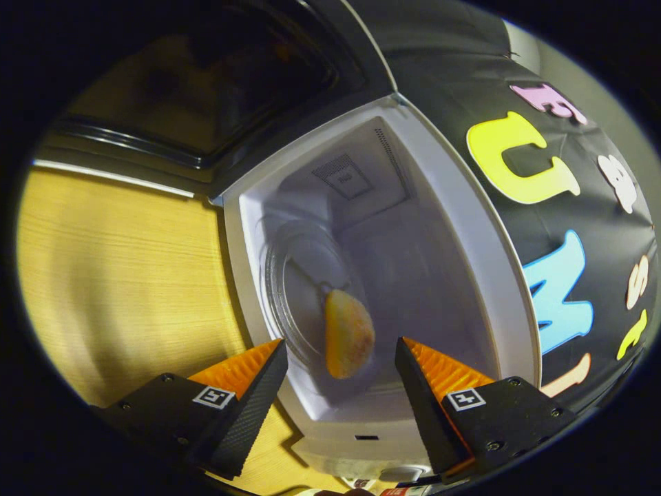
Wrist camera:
[request] What depth does the camera see point x=445, y=131 at? (Unit: inches) Answer in JSON.
[reply] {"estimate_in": 18.2}
[request] Next, the distance between point x=492, y=184 and point x=157, y=284. (Unit: inches) Answer in JSON.
[reply] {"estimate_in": 25.3}
[request] For this image, is the camera closer to point x=492, y=184 or not, when compared with point x=450, y=375? Answer in JSON.
[reply] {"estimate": false}
[request] Who is nearer to the camera, point x=275, y=249 or point x=157, y=284? Answer in JSON.
[reply] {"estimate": "point x=157, y=284"}
[request] Give me the range from the camera to point x=171, y=180. (Unit: inches) Answer in JSON.
[reply] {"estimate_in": 6.4}
